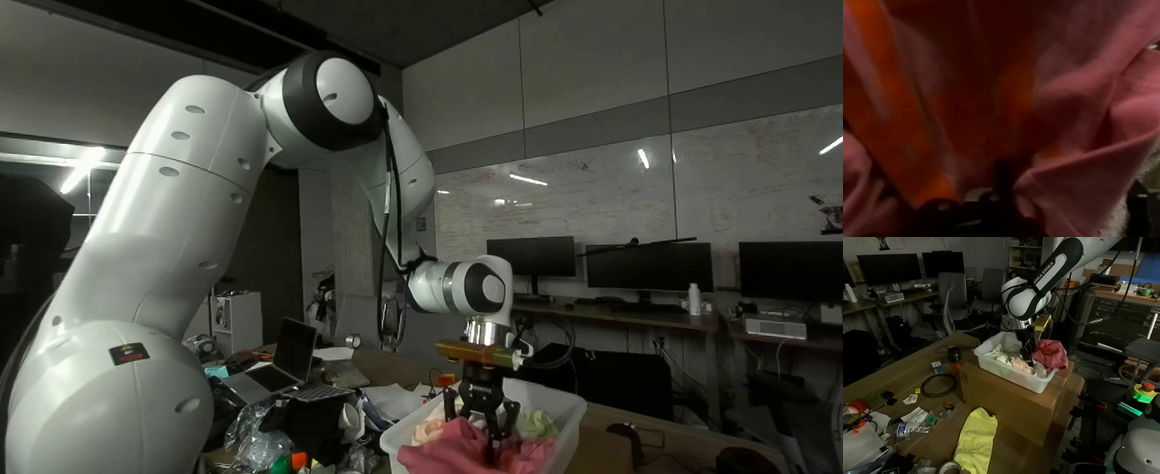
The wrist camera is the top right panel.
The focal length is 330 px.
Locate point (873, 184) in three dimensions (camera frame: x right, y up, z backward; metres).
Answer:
(-0.049, -0.026, -0.124)

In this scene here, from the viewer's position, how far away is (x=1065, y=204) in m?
0.12

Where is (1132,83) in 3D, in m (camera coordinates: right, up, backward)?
(0.048, 0.013, -0.121)

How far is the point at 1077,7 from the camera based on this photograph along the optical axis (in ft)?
0.38

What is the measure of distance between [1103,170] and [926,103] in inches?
2.88

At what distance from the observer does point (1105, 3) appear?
0.369 feet

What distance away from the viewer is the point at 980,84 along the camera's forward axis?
138 millimetres

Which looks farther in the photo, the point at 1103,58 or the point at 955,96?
the point at 955,96

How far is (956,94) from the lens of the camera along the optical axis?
0.449 ft

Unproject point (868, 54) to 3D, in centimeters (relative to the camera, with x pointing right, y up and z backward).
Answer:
(-4.8, 2.3, -11.8)

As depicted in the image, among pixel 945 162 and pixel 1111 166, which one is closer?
pixel 1111 166

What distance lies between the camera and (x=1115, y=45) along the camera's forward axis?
11.4 cm

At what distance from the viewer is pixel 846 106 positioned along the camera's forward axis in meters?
0.12

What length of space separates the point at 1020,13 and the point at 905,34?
4.5 centimetres

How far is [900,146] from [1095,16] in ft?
0.28

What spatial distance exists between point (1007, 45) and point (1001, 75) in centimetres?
1.2

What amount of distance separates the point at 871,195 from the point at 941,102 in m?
0.04

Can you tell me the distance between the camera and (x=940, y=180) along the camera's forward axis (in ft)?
0.43

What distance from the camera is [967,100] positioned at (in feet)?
0.45

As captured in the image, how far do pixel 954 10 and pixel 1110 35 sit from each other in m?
0.06
